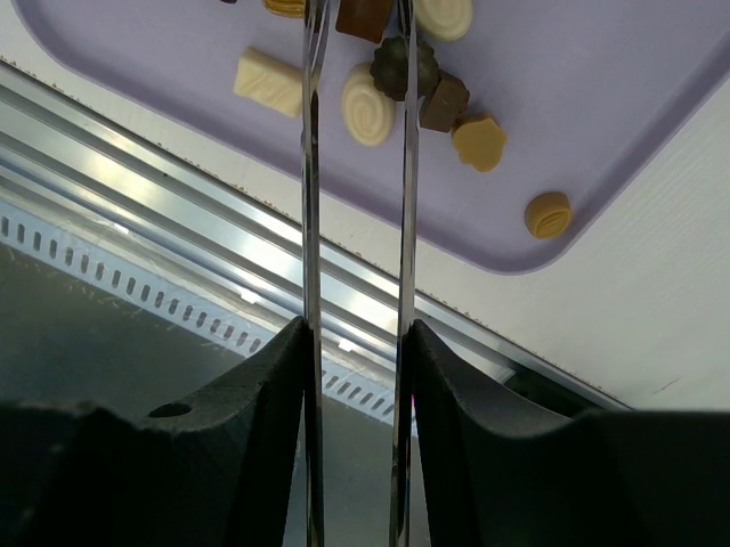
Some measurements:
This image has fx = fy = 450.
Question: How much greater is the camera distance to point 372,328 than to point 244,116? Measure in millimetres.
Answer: 81 mm.

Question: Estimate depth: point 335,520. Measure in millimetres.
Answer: 476 mm.

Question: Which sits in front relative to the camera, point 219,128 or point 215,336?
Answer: Point 219,128.

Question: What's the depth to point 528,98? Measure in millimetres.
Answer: 215 mm.

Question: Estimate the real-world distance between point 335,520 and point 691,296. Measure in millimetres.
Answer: 399 mm.

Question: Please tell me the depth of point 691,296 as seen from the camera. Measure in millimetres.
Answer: 272 mm.

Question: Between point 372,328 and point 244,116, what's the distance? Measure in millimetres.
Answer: 163 mm.

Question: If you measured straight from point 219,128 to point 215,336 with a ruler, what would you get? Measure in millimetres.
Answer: 165 mm.

